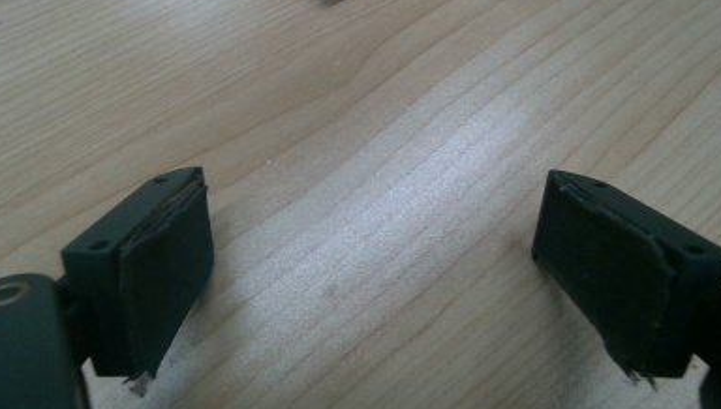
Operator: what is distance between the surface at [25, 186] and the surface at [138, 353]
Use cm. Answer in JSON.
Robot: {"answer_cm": 7.3}
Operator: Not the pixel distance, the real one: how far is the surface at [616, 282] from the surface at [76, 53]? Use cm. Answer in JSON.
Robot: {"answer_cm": 15.6}
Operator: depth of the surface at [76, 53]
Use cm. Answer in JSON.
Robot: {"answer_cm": 12.3}
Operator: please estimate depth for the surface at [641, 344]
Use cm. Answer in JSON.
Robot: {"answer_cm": 7.1}
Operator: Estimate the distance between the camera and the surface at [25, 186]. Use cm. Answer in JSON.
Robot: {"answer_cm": 10.5}
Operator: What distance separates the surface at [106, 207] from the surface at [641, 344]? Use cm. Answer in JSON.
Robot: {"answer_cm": 12.1}
